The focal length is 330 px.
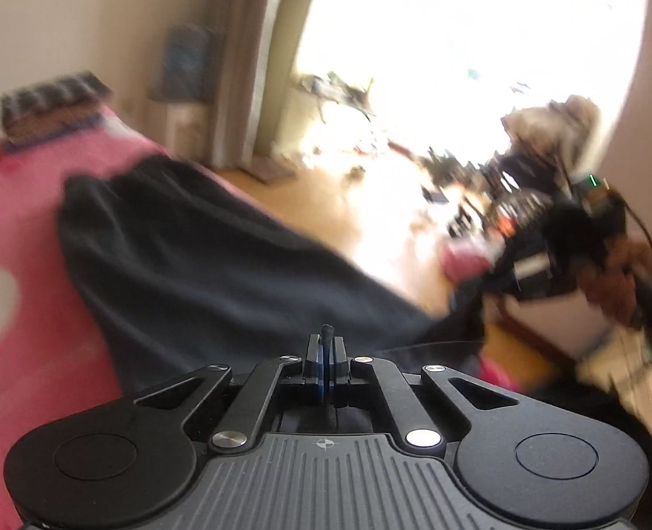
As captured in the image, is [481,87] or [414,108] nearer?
[481,87]

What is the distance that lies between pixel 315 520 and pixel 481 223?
1759 millimetres

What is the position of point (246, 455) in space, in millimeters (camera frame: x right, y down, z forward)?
(-15, 37, 55)

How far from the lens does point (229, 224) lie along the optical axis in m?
0.313

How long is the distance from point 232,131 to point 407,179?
1.302 m

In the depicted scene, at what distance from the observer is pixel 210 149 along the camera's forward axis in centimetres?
150.3

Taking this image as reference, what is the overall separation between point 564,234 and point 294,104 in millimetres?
1826

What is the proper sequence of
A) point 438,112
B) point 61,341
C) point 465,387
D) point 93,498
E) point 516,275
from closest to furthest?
point 93,498 < point 465,387 < point 61,341 < point 516,275 < point 438,112

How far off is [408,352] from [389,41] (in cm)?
257.2

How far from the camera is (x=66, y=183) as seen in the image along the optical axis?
0.268 metres

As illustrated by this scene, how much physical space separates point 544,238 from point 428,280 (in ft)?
3.575

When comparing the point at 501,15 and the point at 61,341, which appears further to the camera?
the point at 501,15

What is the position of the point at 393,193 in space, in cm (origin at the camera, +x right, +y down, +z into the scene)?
(41.8, -43.7, 196.6)

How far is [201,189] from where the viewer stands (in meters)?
0.358

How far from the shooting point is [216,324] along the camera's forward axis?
0.243m

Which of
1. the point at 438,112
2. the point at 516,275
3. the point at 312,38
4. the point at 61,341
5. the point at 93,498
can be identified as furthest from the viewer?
the point at 438,112

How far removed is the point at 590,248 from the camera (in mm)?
211

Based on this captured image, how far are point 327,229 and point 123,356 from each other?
1.244 meters

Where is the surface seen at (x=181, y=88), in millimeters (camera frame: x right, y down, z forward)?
(-684, -831, 1281)

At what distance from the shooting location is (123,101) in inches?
48.41

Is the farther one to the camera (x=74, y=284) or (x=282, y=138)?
(x=282, y=138)

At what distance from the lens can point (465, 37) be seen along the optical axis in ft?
6.545

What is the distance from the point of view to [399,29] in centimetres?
205.2
